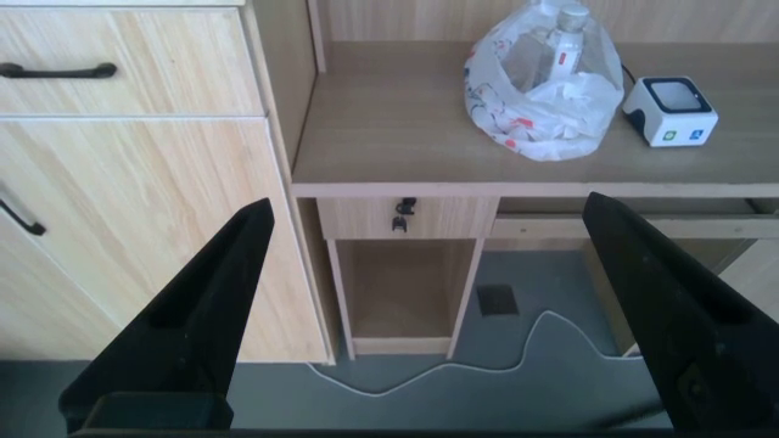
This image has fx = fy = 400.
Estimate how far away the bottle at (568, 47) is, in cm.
48.6
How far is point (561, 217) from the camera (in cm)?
60.2
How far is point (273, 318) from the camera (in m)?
0.759
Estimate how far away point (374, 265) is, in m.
1.025
